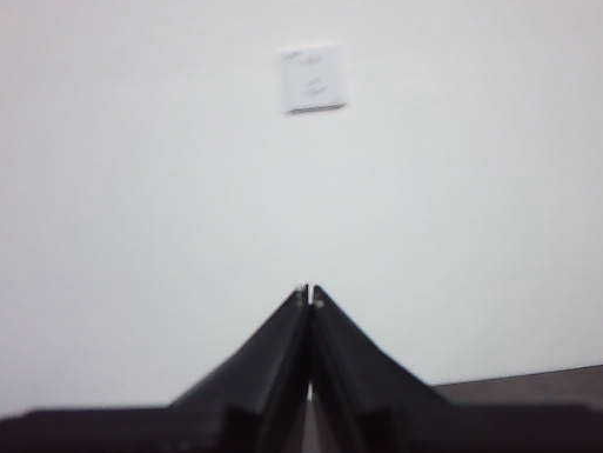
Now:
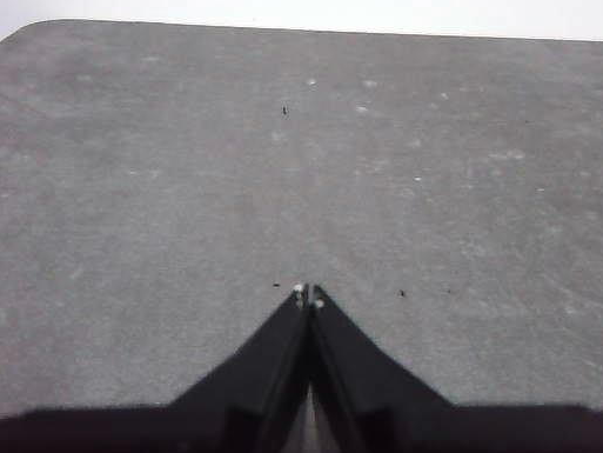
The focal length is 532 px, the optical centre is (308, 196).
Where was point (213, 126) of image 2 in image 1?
out of view
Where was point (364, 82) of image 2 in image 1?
out of view
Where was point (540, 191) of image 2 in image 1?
out of view
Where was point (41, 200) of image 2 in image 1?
out of view
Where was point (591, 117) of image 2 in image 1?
out of view
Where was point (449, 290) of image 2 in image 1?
out of view
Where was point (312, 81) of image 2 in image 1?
out of view
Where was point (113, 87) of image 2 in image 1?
out of view
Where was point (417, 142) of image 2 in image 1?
out of view
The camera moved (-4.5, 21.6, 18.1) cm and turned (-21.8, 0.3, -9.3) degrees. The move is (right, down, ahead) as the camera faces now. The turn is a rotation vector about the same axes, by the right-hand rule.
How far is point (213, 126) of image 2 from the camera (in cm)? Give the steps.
Match in image 1: out of view, so can't triangulate
Depth by eye ≈ 47.6 cm
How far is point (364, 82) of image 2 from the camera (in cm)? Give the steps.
Match in image 1: out of view, so can't triangulate
Depth by eye ≈ 58.1 cm
